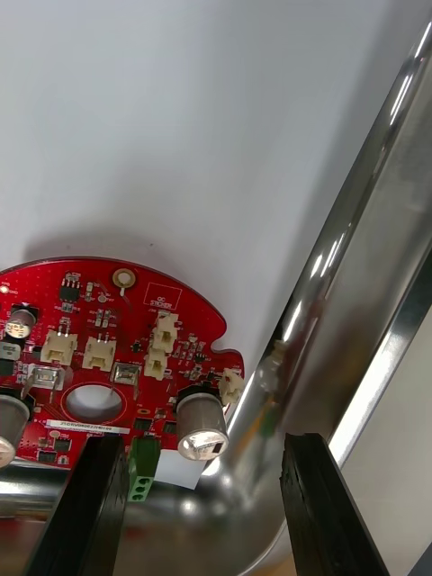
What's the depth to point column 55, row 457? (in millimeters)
Looks like 127 mm.
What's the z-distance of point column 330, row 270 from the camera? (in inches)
About 4.6 in from the camera.
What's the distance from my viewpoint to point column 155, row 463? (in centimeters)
Close to 12.3 cm.
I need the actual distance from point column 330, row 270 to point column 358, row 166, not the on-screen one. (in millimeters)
That's roughly 34 mm.
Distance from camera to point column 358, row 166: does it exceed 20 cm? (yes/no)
no
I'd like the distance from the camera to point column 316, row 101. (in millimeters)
Looks like 103 mm.
